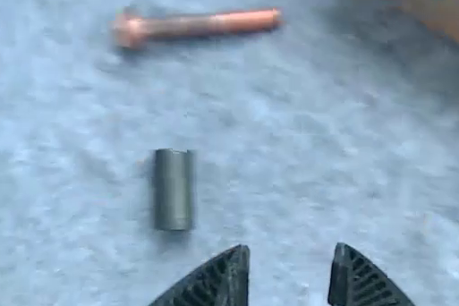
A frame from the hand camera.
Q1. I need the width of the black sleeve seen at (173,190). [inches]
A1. 0.7 inches

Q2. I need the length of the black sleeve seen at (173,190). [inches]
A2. 1.3 inches

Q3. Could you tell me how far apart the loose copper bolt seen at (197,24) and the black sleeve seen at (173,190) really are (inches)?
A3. 2.9 inches

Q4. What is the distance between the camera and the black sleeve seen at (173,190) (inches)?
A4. 6.6 inches

